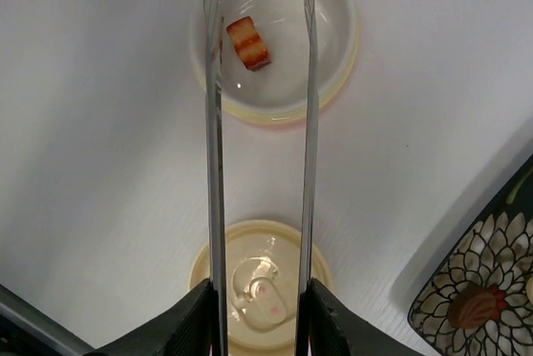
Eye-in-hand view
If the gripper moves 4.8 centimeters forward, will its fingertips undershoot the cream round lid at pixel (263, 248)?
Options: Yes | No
Yes

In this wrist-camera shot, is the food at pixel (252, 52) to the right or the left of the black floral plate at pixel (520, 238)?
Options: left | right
left

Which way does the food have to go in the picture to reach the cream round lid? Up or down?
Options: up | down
down

